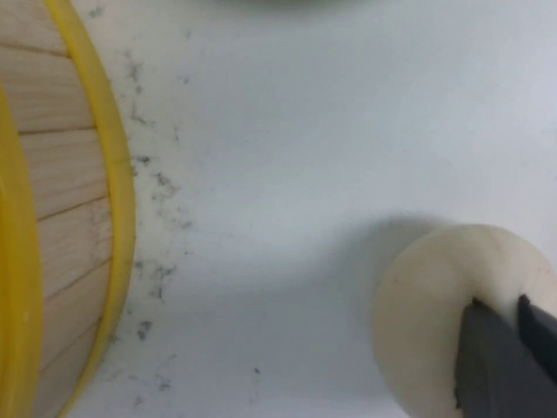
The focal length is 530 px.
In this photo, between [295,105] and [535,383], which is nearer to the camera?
[535,383]

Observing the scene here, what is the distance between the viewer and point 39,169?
10.7 centimetres

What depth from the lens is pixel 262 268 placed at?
0.158m

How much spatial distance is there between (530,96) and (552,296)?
0.172ft

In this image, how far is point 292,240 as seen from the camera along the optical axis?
155 mm

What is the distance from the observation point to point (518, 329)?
100 millimetres

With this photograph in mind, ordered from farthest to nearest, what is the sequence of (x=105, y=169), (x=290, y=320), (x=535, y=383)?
(x=290, y=320) > (x=105, y=169) > (x=535, y=383)

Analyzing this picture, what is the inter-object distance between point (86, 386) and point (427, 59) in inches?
5.64

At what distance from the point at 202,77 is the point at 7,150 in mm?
64

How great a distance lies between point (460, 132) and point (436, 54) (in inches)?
0.86

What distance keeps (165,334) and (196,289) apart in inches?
0.74

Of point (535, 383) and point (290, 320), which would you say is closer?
point (535, 383)

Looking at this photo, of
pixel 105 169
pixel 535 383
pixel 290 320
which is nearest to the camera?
pixel 535 383

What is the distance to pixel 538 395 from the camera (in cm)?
8.1

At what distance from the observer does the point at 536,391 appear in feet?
0.270

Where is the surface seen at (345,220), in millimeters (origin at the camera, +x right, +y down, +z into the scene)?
(19, 3, 152)

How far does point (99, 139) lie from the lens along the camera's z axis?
0.451 ft

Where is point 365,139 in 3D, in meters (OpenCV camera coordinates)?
(0.024, -0.019, 0.147)

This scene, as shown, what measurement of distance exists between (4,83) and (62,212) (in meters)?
0.028

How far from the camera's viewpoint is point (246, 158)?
0.496 feet

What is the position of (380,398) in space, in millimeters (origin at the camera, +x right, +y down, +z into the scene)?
(32, 59, 162)

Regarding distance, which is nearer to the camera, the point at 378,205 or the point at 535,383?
the point at 535,383

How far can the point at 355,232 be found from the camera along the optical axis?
153mm
